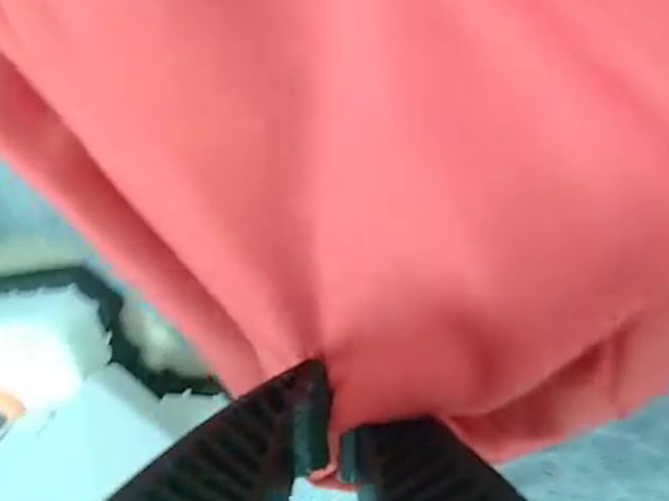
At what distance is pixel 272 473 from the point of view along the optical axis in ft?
0.340

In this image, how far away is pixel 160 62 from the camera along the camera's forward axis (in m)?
0.136

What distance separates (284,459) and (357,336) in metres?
0.042

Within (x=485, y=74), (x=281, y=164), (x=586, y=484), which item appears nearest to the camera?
(x=485, y=74)

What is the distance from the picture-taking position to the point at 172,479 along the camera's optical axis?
0.098 m

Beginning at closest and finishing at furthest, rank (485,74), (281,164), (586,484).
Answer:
1. (485,74)
2. (281,164)
3. (586,484)

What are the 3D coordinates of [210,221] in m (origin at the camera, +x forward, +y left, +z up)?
(0.150, 0.026, 0.006)

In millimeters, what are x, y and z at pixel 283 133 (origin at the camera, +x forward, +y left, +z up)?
(137, 10, 22)

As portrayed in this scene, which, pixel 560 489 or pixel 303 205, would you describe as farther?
pixel 560 489

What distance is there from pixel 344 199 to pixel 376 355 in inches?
1.33

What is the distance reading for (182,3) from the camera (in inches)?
5.03

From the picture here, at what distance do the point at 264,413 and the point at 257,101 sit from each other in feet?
0.188

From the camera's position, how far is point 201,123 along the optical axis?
140 millimetres

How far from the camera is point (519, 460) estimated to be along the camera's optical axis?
182 mm

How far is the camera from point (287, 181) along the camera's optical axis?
0.142 m

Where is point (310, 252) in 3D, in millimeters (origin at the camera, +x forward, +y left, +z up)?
(148, 5, -1)

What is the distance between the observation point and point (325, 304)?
15.2cm

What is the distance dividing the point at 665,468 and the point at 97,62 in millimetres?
151

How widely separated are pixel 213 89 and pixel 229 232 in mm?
30

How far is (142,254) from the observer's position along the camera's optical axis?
0.531 feet

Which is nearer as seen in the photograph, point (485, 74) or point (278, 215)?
point (485, 74)

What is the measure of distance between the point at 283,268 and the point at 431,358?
36mm
